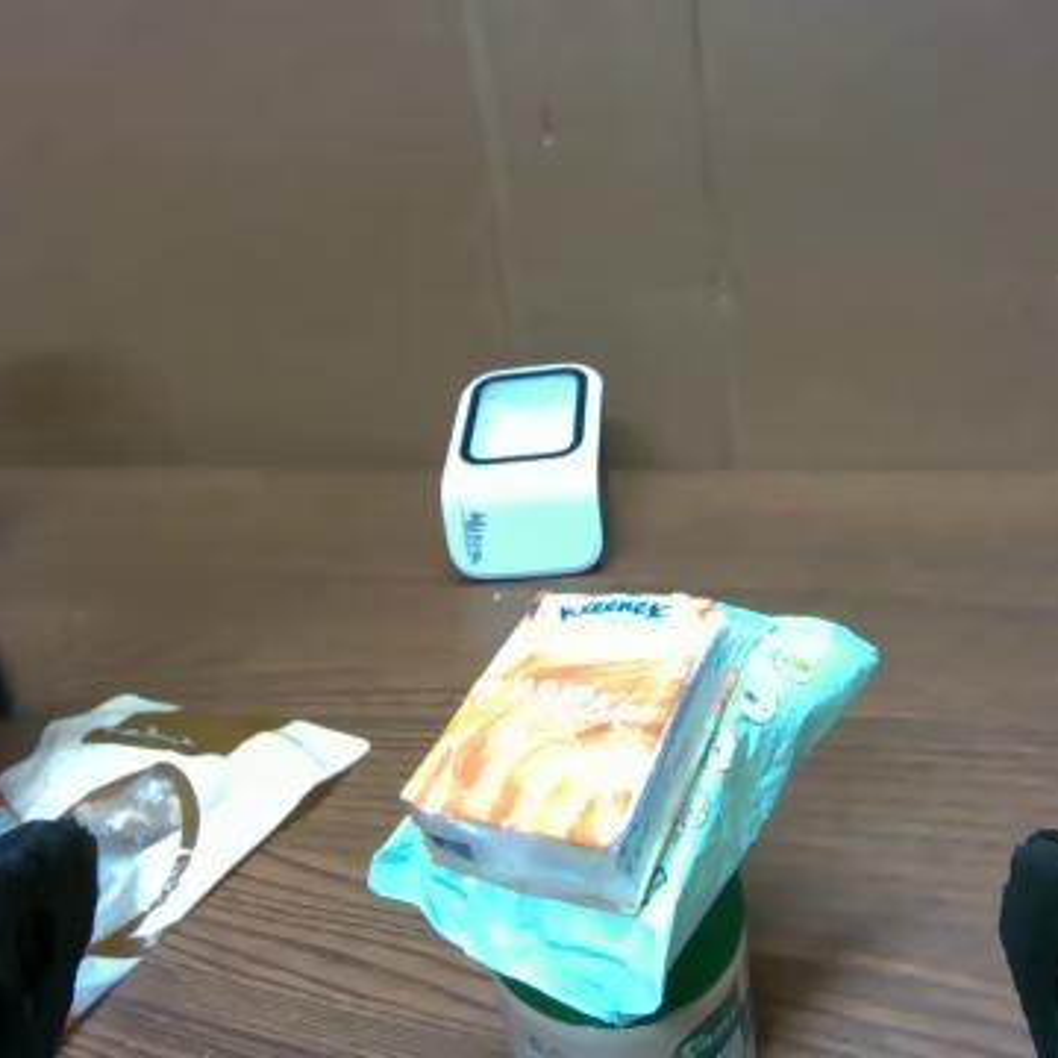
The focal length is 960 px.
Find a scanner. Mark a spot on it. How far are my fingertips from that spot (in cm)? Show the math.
Where the fingertips would meet: pixel (551, 875), depth: about 9.5 cm
Scanner: pixel (524, 468), depth: about 53.1 cm
Forward = object depth - fingertip depth = 53.1 - 9.5 = 43.6 cm
Right of the fingertips: about -1.6 cm
Down from the fingertips: about -6.6 cm
Total distance = sqrt(forward^2 + right^2 + down^2) = sqrt(43.6^2 + (-1.6)^2 + (-6.6)^2) = 44.1 cm
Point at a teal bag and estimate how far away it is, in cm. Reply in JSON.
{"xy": [780, 747], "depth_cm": 23.8}
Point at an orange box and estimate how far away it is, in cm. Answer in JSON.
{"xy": [577, 733], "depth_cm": 20.8}
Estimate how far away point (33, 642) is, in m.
0.571
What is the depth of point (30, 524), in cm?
76.5
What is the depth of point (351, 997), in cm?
30.7
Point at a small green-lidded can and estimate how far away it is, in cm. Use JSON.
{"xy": [706, 1015], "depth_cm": 22.0}
